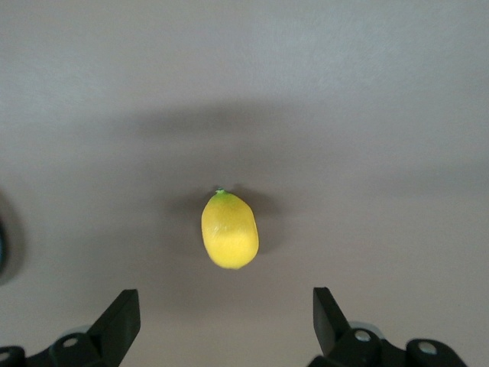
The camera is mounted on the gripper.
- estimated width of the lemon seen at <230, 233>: 6.1 cm
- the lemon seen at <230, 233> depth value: 31.8 cm
